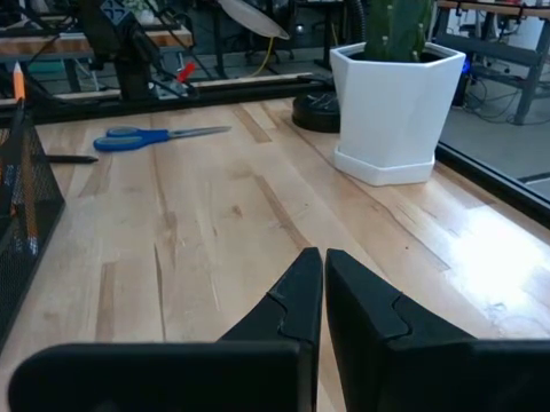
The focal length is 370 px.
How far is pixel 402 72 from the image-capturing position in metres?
0.351

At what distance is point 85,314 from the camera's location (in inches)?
10.86

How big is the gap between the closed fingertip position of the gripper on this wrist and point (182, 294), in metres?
0.206

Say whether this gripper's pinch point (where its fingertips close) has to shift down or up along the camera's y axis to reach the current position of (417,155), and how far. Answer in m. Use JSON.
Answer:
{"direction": "up", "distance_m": 0.075}

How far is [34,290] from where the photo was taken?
0.299 metres

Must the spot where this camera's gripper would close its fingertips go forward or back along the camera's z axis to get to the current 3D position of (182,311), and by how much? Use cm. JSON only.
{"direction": "forward", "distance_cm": 16.5}

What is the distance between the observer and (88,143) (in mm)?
555

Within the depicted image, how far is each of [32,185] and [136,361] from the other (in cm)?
37.2

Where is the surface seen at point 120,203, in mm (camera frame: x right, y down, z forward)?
(-165, -3, 408)

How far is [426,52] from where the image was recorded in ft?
1.366

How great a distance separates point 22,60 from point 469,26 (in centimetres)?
357.4

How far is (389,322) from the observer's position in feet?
0.207

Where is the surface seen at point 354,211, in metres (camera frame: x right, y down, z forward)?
(0.082, 0.005, 0.380)

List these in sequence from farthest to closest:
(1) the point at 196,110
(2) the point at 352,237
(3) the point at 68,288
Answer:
(1) the point at 196,110 > (2) the point at 352,237 > (3) the point at 68,288

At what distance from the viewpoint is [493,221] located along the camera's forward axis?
1.166 feet

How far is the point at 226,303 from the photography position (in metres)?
0.278

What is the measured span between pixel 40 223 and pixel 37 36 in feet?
4.872

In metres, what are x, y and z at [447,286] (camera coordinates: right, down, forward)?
(0.134, 0.063, 0.283)

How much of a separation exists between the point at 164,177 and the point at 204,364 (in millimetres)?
441

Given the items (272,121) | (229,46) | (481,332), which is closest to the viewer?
(481,332)

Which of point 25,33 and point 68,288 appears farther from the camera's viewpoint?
point 25,33

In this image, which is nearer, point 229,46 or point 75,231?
point 75,231

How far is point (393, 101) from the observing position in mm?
370

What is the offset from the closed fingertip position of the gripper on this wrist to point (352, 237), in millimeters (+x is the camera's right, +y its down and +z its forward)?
(56, 11, 233)

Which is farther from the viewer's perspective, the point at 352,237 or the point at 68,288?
the point at 352,237

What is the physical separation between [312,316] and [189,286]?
0.803ft

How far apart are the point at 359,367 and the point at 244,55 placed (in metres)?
3.918
